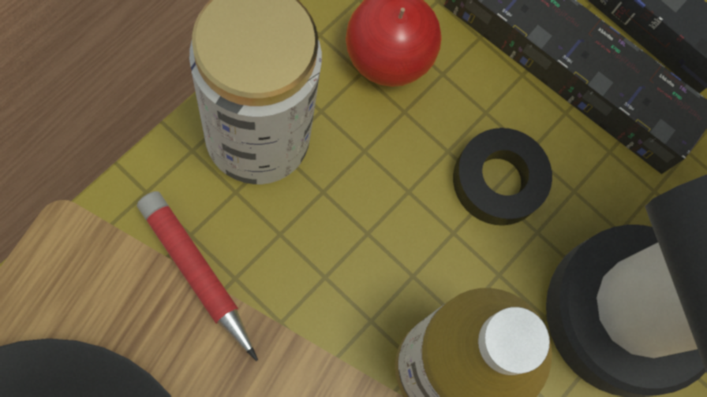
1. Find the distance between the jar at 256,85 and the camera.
16.6 in
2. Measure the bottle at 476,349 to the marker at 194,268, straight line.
7.9 in
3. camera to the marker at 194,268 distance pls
20.6 in
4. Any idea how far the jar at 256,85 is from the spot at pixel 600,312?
10.2 in
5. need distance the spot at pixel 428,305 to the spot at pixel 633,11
10.2 in
